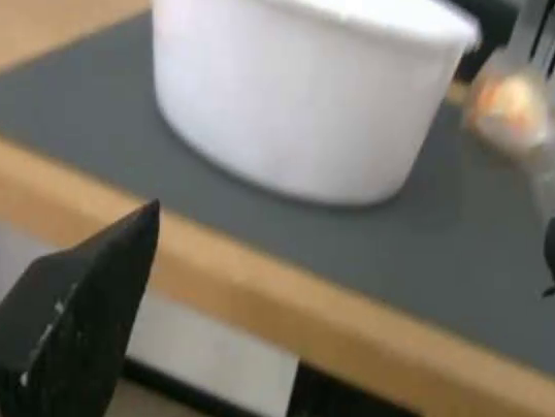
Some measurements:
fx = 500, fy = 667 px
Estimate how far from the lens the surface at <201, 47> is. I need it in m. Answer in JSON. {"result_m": 0.272}
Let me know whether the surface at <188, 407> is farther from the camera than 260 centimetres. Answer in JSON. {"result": false}
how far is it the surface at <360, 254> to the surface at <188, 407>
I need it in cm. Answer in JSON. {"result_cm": 103.9}
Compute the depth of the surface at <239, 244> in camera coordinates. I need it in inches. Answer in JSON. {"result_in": 10.2}
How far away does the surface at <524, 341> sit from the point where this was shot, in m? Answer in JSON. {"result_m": 0.257}
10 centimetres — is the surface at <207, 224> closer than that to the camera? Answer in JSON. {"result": false}
